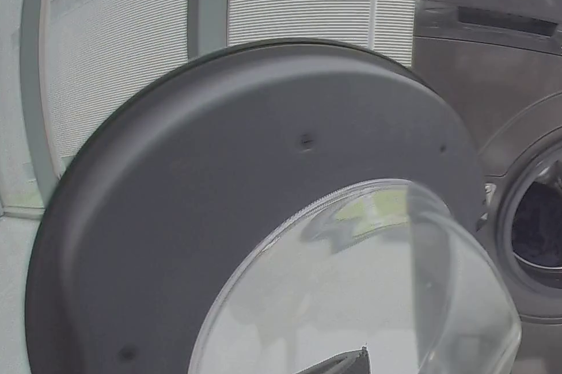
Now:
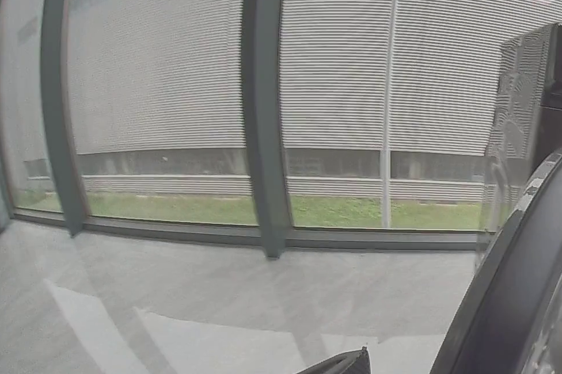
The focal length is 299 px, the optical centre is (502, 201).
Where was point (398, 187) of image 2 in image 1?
hidden
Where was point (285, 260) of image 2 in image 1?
hidden
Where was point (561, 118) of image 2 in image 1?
[442, 50]
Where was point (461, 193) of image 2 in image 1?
hidden
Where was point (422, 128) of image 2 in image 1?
hidden
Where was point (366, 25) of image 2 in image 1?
[312, 3]
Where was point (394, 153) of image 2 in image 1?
hidden
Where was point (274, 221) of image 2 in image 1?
hidden
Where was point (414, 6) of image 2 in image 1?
out of view
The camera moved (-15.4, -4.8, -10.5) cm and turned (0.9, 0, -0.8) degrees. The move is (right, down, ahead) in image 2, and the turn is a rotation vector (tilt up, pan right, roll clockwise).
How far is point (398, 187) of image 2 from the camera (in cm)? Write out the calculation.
In image 1: hidden, so can't triangulate
Depth by eye ~ 119.3 cm
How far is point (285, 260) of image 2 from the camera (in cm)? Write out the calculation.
In image 1: hidden, so can't triangulate
Depth by eye ~ 103.1 cm
